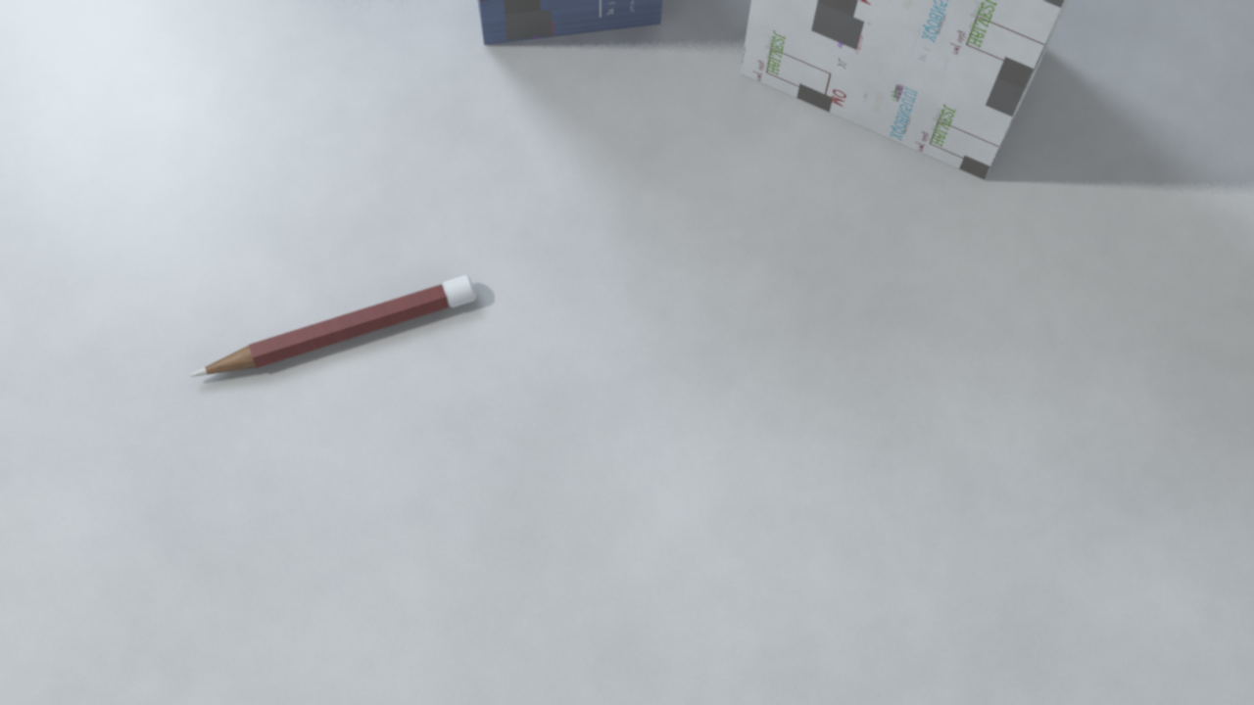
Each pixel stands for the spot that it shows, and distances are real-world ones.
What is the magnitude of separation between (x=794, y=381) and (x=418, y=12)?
0.20 meters

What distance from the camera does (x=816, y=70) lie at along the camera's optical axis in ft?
2.03

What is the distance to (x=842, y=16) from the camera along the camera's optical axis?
1.912ft

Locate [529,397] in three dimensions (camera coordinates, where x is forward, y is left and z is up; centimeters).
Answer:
(59.2, 3.3, -1.5)

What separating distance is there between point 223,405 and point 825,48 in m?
0.24

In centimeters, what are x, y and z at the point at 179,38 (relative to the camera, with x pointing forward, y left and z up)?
(64.4, 16.6, 11.6)

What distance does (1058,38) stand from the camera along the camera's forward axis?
0.65 meters

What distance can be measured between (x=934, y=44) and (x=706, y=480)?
0.16 metres

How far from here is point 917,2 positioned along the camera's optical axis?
557mm

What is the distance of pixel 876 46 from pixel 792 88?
0.05 m

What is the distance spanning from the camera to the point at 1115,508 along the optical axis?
58.1 cm

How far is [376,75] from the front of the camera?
2.099 feet

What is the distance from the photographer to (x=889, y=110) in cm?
61.8

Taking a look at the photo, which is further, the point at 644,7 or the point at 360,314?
the point at 644,7

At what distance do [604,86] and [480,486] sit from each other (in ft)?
0.53

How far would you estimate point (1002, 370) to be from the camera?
1.968 feet

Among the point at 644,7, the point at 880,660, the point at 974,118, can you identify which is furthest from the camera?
the point at 644,7

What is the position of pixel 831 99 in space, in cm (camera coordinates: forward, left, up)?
(62.9, -7.4, 9.2)

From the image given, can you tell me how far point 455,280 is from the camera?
23.57 inches

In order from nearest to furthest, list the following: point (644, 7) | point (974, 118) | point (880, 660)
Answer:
1. point (880, 660)
2. point (974, 118)
3. point (644, 7)

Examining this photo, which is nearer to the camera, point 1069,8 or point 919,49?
point 919,49

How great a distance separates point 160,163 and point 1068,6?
0.34 m
